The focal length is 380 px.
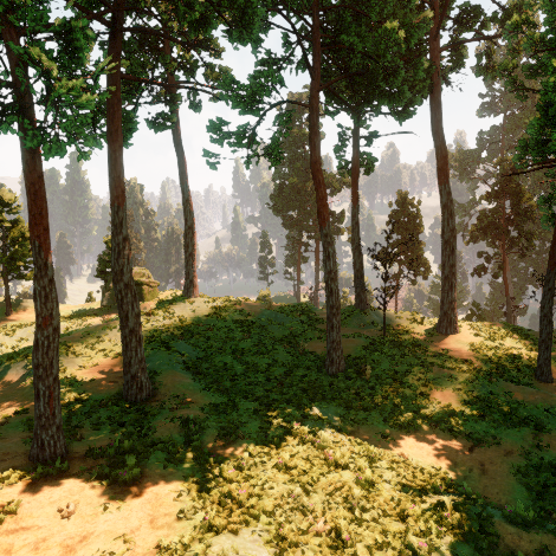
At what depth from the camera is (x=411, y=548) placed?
27.1 feet

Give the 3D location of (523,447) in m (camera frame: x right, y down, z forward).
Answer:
(9.72, 6.65, 14.68)

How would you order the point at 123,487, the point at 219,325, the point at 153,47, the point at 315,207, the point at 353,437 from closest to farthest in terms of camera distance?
the point at 123,487, the point at 353,437, the point at 219,325, the point at 153,47, the point at 315,207

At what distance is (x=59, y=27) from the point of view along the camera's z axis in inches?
338

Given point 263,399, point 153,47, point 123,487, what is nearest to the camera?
point 123,487

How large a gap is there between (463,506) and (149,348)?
14.5 m

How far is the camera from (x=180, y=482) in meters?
10.6

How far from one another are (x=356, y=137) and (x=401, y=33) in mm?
12535

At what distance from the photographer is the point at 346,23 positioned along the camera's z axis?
18.1m

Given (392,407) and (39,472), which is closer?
(39,472)

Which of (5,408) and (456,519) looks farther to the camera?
(5,408)

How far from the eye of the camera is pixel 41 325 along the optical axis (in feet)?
37.1

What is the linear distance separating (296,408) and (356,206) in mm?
16849

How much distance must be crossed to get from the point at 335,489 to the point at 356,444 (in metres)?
3.54

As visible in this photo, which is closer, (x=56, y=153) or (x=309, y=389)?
(x=56, y=153)

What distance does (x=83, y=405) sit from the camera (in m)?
15.6

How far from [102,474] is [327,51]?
21.0 meters

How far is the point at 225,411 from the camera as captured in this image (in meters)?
14.7

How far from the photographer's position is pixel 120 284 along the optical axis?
1494cm

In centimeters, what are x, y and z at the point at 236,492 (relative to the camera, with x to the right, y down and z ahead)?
(-93, 505, 950)

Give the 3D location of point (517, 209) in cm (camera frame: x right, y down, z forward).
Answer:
(3101, -879, 4592)

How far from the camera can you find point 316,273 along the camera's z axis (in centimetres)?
7019

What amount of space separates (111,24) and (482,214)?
49.8 m
